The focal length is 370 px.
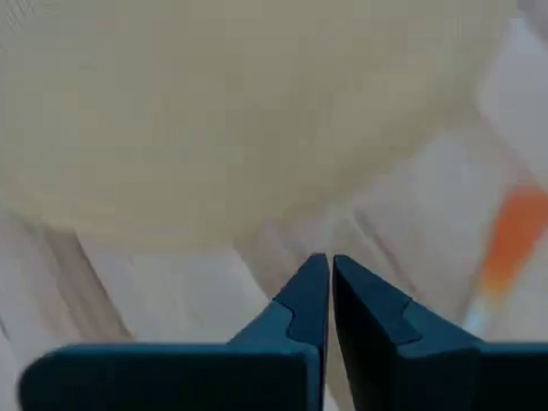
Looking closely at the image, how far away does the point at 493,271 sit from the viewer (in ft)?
0.53

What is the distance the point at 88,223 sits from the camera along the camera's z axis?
7.84 inches

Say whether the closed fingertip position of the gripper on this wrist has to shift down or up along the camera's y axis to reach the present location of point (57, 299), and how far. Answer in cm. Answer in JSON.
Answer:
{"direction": "down", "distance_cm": 2.9}

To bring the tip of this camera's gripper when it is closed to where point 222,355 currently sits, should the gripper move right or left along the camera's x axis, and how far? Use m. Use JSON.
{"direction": "left", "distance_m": 0.023}

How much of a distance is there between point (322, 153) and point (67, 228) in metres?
0.14

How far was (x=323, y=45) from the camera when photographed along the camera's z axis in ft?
0.62

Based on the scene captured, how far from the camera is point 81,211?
20.1 centimetres

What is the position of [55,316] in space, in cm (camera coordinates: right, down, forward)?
(-11.2, 5.7, 19.7)

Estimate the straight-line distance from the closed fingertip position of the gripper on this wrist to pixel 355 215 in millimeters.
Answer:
72

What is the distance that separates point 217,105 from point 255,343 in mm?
157

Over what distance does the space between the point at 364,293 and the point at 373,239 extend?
0.10m

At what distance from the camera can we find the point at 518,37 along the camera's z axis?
171 millimetres

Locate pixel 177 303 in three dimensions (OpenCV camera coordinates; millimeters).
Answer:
(-47, 48, 186)

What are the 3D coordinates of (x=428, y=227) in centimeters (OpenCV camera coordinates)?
(7.3, 1.0, 16.8)

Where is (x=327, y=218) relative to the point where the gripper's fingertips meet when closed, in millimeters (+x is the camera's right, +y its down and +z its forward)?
(8, -14, 69)

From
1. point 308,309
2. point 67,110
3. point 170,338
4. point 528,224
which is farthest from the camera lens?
point 67,110

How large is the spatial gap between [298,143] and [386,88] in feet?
0.17

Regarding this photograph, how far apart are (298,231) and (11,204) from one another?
0.513ft

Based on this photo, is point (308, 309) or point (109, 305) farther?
point (109, 305)

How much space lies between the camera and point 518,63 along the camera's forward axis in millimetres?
170

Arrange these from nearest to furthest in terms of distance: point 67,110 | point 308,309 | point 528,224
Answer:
1. point 308,309
2. point 528,224
3. point 67,110

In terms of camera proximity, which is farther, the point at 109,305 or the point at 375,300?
the point at 109,305

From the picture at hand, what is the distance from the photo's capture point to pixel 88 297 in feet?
0.64

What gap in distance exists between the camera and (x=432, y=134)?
173mm

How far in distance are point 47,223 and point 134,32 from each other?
0.11 meters

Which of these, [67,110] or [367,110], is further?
[67,110]

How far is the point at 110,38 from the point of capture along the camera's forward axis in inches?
8.29
